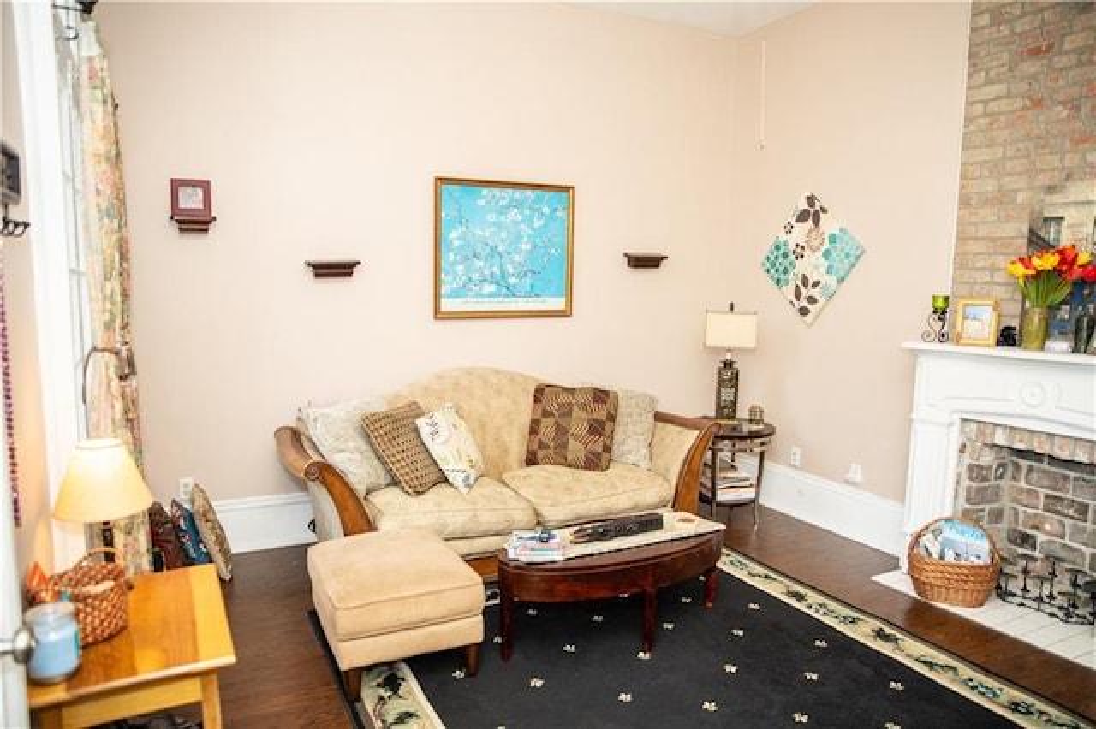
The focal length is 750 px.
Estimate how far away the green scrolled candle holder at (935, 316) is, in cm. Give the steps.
Edge pixels: (937, 293), (934, 342)
Actual span: about 25.4 cm
Span in the image = sqrt((937 - 934)^2 + (342 - 293)^2) = 49 px
Depth = focal length * actual span / span in the image = 750 * 25.4 / 49 = 388.8 cm
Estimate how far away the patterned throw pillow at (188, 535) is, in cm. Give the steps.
Edge pixels: (173, 498), (201, 564)
Actual span: about 35.1 cm
Span in the image = sqrt((201 - 173)^2 + (564 - 498)^2) = 72 px
Depth = focal length * actual span / span in the image = 750 * 35.1 / 72 = 365.6 cm
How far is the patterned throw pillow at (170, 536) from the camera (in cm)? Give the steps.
Edge pixels: (155, 501), (177, 568)
Actual span: about 33.0 cm
Span in the image = sqrt((177 - 155)^2 + (568 - 501)^2) = 71 px
Depth = focal length * actual span / span in the image = 750 * 33.0 / 71 = 348.6 cm
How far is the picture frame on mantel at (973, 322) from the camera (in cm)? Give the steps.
Edge pixels: (976, 298), (976, 346)
Actual span: about 23.1 cm
Span in the image = 346 - 298 = 48 px
Depth = focal length * actual span / span in the image = 750 * 23.1 / 48 = 360.9 cm
